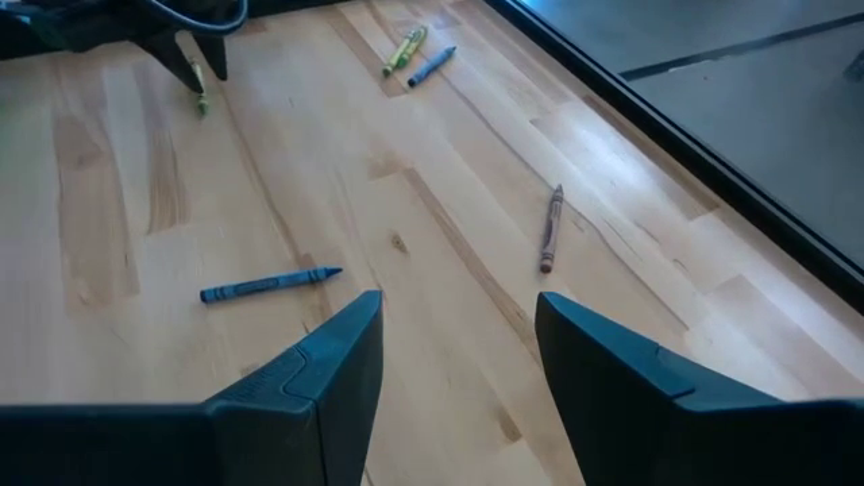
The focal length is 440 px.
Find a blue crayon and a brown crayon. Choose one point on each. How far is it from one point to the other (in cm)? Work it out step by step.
Blue crayon: pixel (267, 285), depth ≈ 29.3 cm
Brown crayon: pixel (550, 231), depth ≈ 34.3 cm
Gap across the image ≈ 20.5 cm
Depth gap = 34.3 - 29.3 = 5.0 cm
Distance = √(gap across the image² + depth gap²) = √(20.5² + 5.0²) = 21.1 cm
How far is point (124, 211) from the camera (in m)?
0.326
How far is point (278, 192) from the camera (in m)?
0.348
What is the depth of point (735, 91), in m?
2.042
